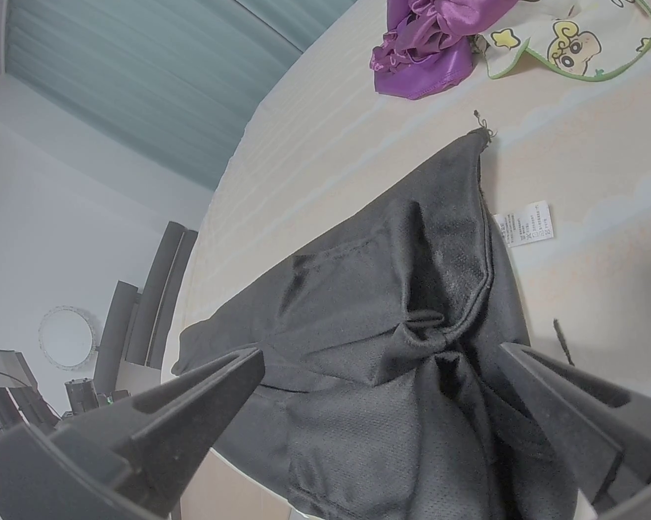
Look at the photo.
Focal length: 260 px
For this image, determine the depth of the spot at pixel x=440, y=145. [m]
Around 0.168 m.

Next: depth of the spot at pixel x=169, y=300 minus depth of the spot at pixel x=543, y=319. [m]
About 1.847 m further away.

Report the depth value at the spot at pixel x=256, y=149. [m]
About 0.705 m from the camera.

